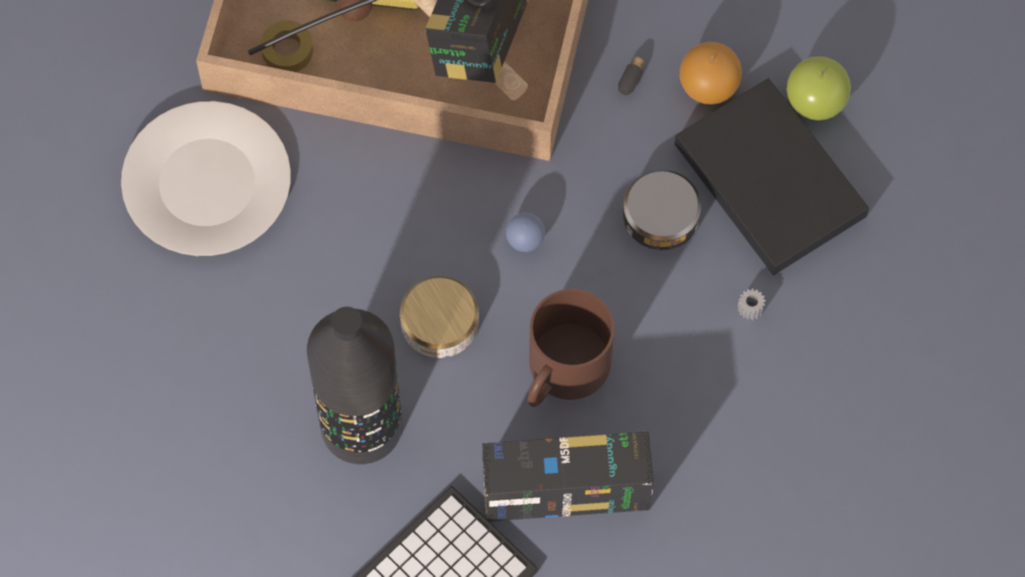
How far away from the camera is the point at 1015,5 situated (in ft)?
10.83

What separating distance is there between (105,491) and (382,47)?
59.9 cm

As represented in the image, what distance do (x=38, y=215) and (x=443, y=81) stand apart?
47.6cm

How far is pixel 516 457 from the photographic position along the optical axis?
299.7 centimetres

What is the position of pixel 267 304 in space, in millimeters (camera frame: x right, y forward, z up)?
(-268, 3162, -18)

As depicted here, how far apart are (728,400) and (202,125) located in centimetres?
66.2

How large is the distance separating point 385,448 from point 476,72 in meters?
0.42

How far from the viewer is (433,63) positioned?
315.2 centimetres

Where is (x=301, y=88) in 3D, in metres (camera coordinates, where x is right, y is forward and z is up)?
(-0.233, 3.196, 0.221)

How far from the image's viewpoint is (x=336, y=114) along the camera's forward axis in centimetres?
324.0

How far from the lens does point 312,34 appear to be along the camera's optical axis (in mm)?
3282

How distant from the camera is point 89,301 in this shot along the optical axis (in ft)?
10.38

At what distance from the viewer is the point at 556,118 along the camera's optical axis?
3203 millimetres

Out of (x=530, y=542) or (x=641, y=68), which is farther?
(x=641, y=68)

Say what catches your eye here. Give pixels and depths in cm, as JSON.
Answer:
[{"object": "can", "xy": [661, 210], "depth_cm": 316.7}]

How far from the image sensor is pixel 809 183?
3.19 metres
